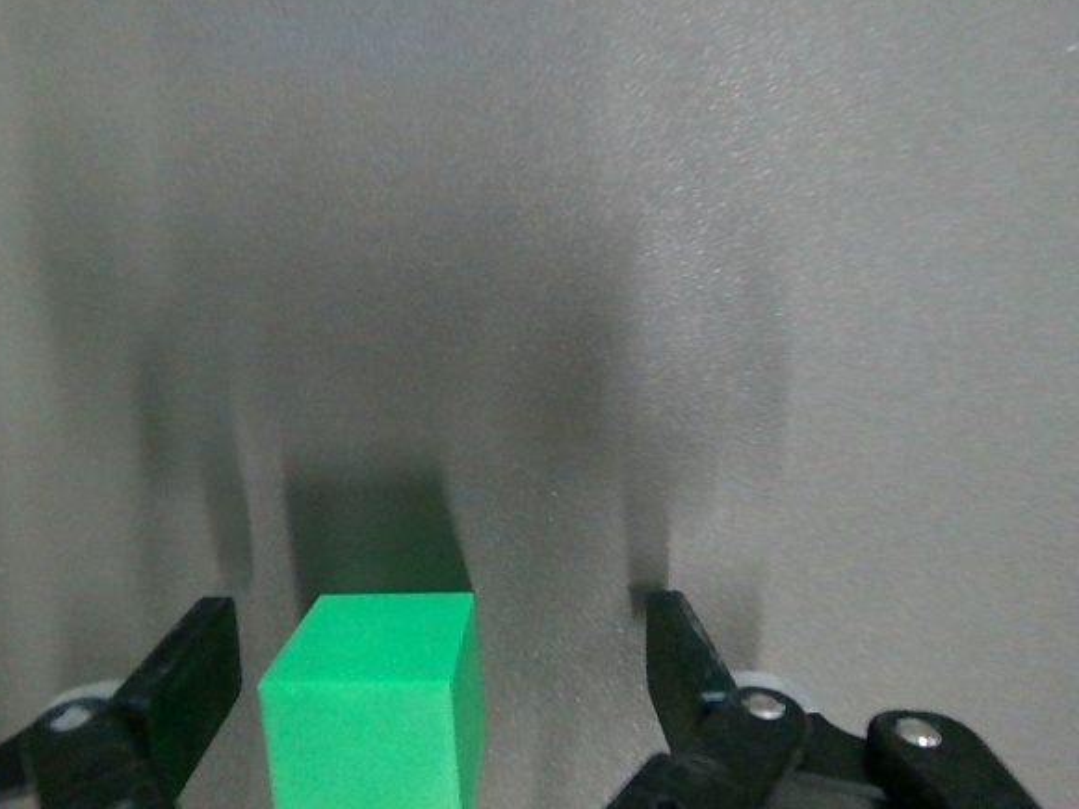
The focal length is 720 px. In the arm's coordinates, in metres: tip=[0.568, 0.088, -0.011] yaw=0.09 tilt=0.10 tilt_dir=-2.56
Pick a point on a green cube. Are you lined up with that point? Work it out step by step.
Green cube: pixel (372, 696)
Where the gripper would land: (445, 643)
Error right in the picture ~ -0.007 m
Error up in the picture ~ 0.012 m (measured in the arm's xy plane; from this camera angle, the point appears below the landing spot)
Picture right, in the arm's axes = (cos(yaw), sin(yaw)) = (cos(0.09), sin(0.09)) = (0.996, 0.090)
Picture up, in the arm's axes = (-sin(yaw), cos(yaw)) = (-0.090, 0.996)
Move = error right * picture right + error up * picture up = -0.007 * (0.996, 0.090) + 0.012 * (-0.090, 0.996) = (-0.008, 0.011) m
Goal = tip + move = (0.568, 0.088) + (-0.008, 0.011) = (0.560, 0.099) m
Length of the move = sqrt((-0.008)**2 + 0.011**2) = 0.014 m
Lined up (within 0.02 m)? 0.014 < 0.02, so yes
